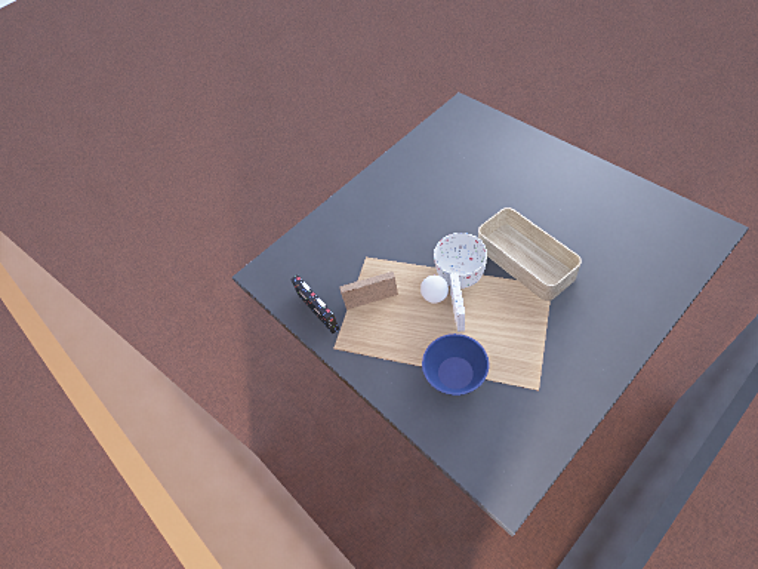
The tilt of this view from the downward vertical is 34°.
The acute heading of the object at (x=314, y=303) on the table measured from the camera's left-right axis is 51°.
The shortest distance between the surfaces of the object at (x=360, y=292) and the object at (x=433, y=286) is 50 mm.
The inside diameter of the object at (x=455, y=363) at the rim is 114 mm.
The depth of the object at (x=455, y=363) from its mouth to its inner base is 43 mm.
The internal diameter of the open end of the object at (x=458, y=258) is 105 mm.
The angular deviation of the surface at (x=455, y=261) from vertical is 90°.
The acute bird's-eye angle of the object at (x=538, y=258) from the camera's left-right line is 51°.
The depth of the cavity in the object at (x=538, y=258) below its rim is 53 mm.
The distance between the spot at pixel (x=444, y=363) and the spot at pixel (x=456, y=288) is 148 mm.
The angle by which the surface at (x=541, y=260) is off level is 1°.
